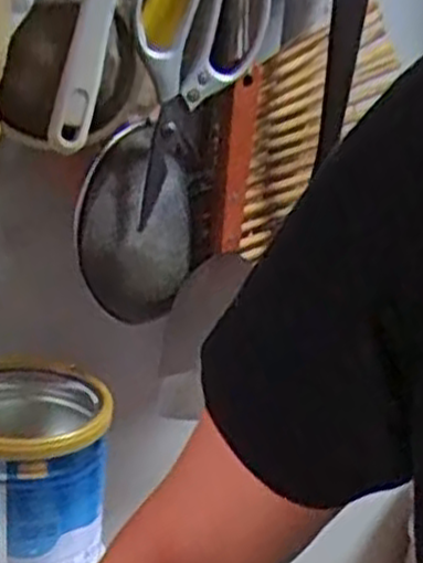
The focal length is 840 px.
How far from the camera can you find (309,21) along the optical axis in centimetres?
66.5

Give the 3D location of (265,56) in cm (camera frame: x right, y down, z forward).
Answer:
(3.8, -16.0, 63.1)

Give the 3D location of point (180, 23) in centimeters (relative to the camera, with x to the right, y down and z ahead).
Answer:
(-2.0, -16.0, 54.9)

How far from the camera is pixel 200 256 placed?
0.628 meters

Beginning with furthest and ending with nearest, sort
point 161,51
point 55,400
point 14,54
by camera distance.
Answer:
point 55,400
point 161,51
point 14,54

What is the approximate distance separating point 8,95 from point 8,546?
30.7 cm

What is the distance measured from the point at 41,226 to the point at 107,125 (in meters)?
0.157

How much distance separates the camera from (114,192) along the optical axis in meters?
0.572

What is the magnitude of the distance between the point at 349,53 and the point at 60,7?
215mm

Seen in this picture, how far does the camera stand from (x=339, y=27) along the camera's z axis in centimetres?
61.1

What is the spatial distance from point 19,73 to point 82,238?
0.124 m

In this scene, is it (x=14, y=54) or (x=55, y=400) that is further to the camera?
(x=55, y=400)

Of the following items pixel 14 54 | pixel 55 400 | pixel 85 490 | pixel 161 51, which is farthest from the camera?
pixel 55 400

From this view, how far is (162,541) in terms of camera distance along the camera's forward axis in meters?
0.365

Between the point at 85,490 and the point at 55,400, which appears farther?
the point at 55,400

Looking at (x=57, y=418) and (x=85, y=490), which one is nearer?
(x=85, y=490)

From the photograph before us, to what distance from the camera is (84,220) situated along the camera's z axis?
577 mm

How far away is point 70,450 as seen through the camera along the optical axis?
576mm

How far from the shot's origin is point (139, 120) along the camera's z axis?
60.8 cm

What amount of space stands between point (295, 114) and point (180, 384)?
0.229 m

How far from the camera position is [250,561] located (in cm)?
35.6

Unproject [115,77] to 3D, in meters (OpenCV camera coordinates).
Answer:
(-0.061, -0.128, 0.546)

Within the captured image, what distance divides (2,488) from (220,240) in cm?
23.7
